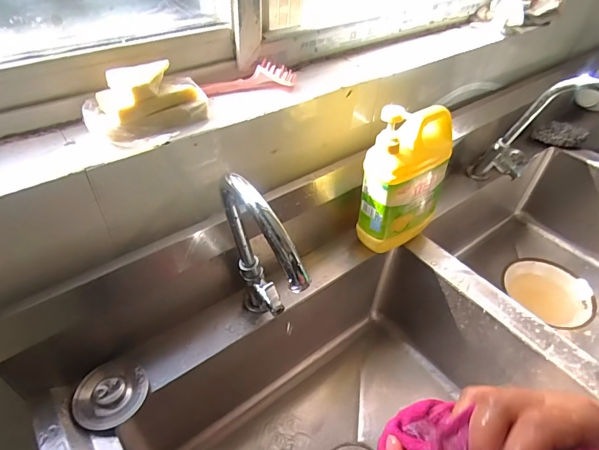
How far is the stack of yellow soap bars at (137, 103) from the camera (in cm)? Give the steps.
Endpoints: (84, 124), (195, 83)
Physical size ≈ 14.0 cm
Size in the image = sqrt((195 - 84)^2 + (124 - 83)^2) = 118 px
Focal length ≈ 400 px
Distance = focal length * physical size / size in the image = 400 * 14.0 / 118 = 47.5 cm
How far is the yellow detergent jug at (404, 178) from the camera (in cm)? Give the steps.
Endpoints: (425, 108), (380, 253)
Physical size ≈ 23.6 cm
Size in the image = sqrt((425 - 380)^2 + (253 - 108)^2) = 152 px
Distance = focal length * physical size / size in the image = 400 * 23.6 / 152 = 62.1 cm
